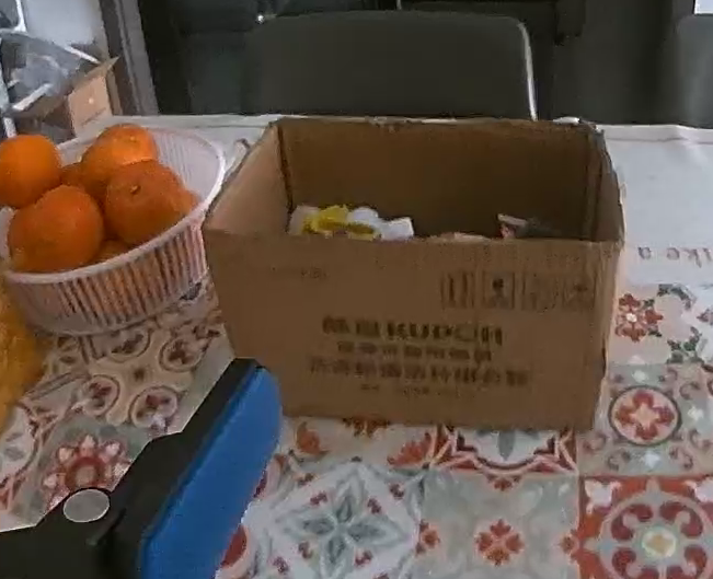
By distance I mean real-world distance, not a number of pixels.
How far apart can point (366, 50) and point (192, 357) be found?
461 millimetres

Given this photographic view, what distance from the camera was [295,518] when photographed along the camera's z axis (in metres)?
0.40

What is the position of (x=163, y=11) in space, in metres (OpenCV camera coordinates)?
(-0.586, -0.765, 1.778)

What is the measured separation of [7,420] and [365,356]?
0.30 metres

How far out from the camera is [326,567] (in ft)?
1.22

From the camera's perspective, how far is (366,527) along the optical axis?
0.39 m

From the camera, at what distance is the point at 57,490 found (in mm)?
429

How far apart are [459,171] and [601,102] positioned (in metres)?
1.48

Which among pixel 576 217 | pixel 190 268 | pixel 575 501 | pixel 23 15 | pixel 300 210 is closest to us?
pixel 575 501

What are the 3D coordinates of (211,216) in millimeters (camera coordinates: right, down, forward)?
(-85, -40, 385)

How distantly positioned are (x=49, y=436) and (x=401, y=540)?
0.893 ft

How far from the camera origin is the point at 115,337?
0.55 m

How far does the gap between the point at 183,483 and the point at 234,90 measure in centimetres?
192.4

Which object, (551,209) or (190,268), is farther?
(190,268)

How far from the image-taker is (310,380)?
429 mm

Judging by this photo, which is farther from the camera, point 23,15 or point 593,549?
point 23,15

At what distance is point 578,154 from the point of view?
0.44 metres

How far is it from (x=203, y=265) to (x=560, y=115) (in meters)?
1.51

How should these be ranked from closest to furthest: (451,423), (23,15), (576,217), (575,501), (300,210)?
(575,501)
(451,423)
(576,217)
(300,210)
(23,15)

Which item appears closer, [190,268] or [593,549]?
[593,549]

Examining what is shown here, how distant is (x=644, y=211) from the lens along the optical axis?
593 mm

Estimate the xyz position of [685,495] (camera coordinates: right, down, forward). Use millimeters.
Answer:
(192, 133, 365)

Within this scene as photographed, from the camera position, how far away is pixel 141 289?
533 mm
